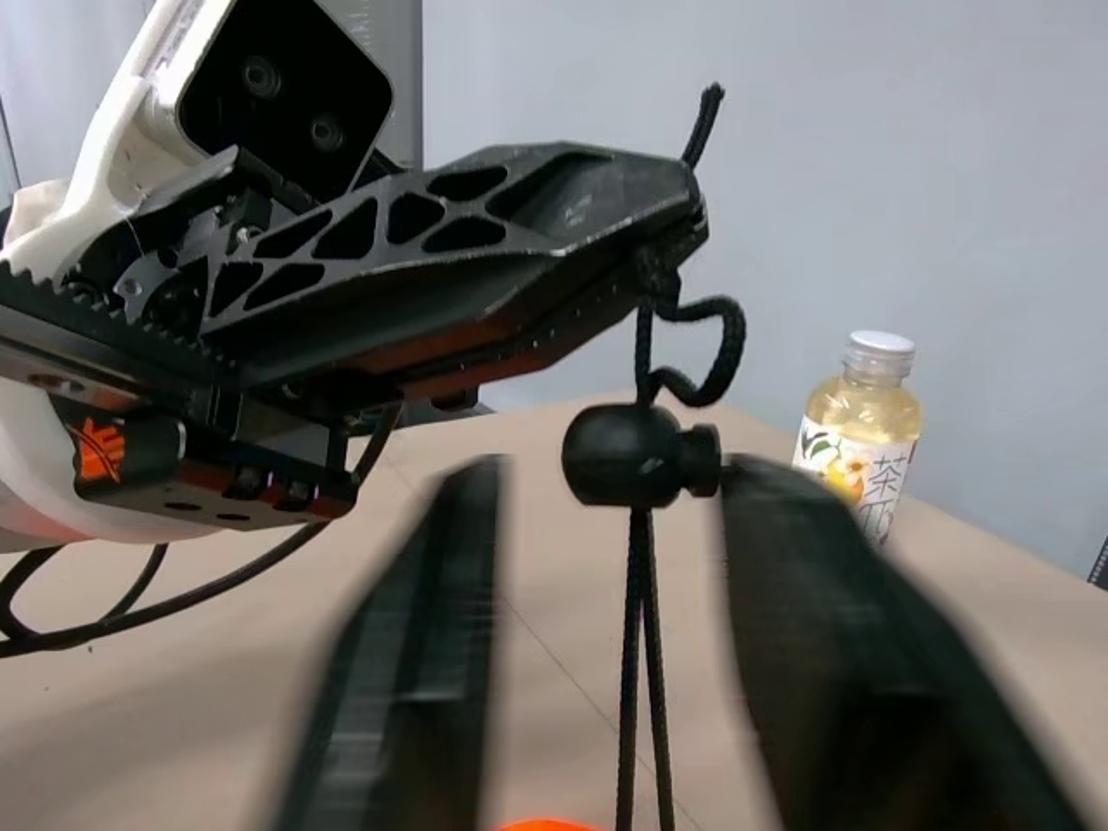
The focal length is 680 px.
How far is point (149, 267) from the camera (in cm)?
12.2
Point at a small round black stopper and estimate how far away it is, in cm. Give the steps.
Position in the image: (629, 457)
Opposite edges: (561, 457), (721, 457)
Size in pixels = 721 - 561 = 160 px
True size: about 2.2 cm
Distance = focal length * true size / size in pixels = 680 * 2.2 / 160 = 9.4 cm
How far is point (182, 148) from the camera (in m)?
0.14
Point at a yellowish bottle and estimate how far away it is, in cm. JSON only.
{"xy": [863, 423], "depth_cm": 40.3}
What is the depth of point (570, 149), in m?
0.09
